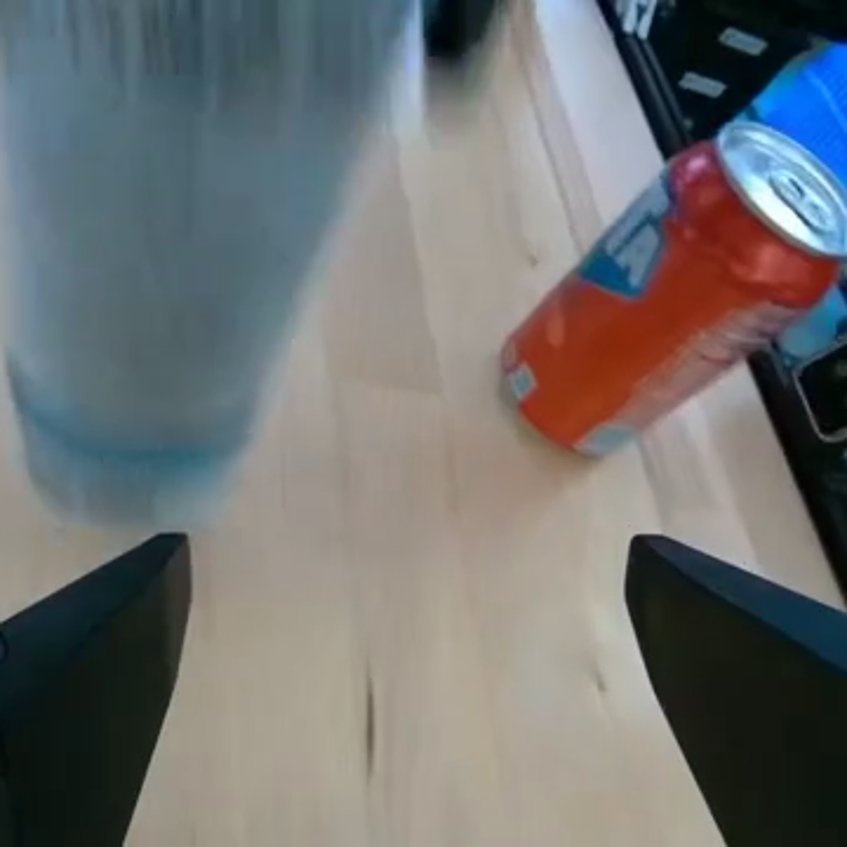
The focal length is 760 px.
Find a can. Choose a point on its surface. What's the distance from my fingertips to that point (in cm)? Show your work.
Where the fingertips would meet: at (407, 564), depth ≈ 11.0 cm
Can: at (714, 262), depth ≈ 22.8 cm
Forward = object depth - fingertip depth = 22.8 - 11.0 = 11.8 cm
Right of the fingertips ≈ 10.4 cm
Down from the fingertips ≈ -7.0 cm
Total distance = √(forward² + right² + down²) = √(11.8² + 10.4² + (-7.0)²) = 17.2 cm
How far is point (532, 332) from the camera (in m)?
0.30
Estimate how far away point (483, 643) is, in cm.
25.8
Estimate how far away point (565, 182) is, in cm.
41.2
